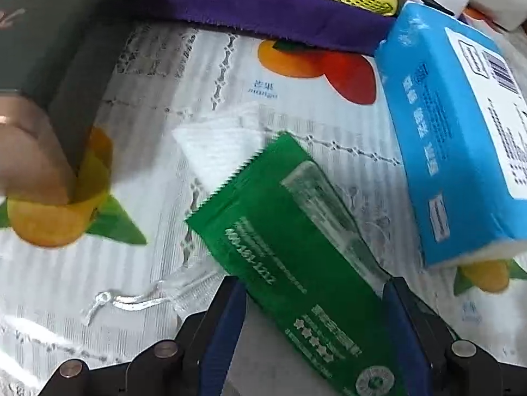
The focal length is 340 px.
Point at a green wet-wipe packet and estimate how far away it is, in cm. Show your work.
Location: (279, 228)
Edge pixels: (279, 328), (369, 248)
Apparent size = √((369 − 279)² + (328 − 248)²) = 120 px
True size ≈ 4.6 cm
Distance from the camera = focal length × true size ÷ apparent size = 340 × 4.6 ÷ 120 = 13.0 cm
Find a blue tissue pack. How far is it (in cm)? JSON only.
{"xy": [481, 178], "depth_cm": 13.8}
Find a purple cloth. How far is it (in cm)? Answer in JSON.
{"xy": [257, 1], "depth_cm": 16.7}
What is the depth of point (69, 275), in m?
0.107
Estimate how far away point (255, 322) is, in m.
0.127
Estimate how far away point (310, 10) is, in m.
0.179
